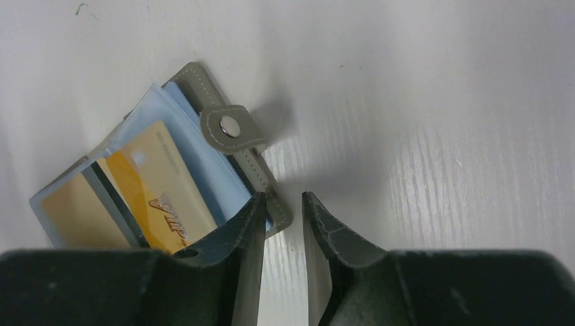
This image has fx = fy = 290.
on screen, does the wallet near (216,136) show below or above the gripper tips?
Above.
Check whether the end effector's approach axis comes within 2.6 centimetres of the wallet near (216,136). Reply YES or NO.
NO.
